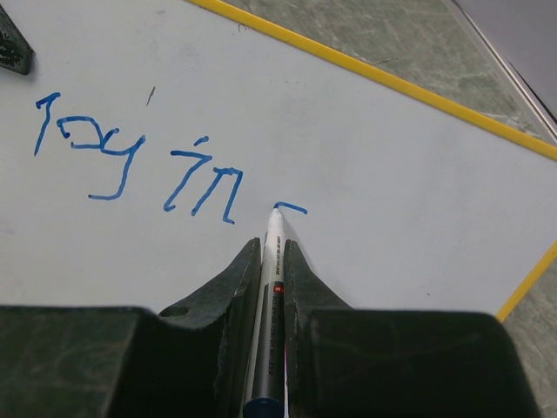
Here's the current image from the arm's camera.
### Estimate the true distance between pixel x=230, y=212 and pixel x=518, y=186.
Best guess: 16.6 cm.

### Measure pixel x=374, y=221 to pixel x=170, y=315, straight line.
Approximately 15.4 cm.

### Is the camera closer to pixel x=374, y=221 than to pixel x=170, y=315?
no

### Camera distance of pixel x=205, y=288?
Close to 9.4 cm.

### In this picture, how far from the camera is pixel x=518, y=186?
About 19.0 cm.

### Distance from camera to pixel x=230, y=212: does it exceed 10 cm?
yes

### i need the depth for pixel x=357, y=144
19.0 cm from the camera.

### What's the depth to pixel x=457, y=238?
It's about 20.4 cm away.

